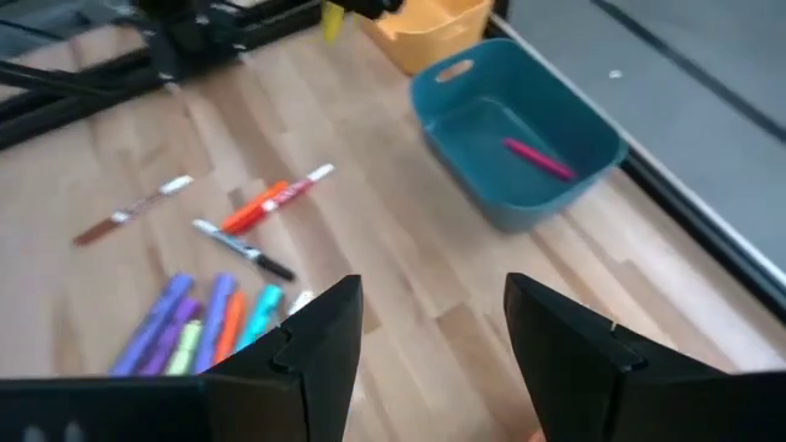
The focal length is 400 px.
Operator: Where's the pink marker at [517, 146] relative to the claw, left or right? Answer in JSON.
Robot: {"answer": "right"}
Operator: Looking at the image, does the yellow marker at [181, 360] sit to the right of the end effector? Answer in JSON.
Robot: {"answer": false}
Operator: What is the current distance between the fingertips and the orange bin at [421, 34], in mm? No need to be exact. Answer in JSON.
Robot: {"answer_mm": 430}
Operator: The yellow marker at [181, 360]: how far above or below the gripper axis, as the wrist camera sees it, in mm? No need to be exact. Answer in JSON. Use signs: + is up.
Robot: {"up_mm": -193}
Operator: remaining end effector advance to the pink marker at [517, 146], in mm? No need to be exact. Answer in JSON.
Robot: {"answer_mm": 373}
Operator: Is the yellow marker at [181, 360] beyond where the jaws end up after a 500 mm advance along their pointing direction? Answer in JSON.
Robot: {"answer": false}
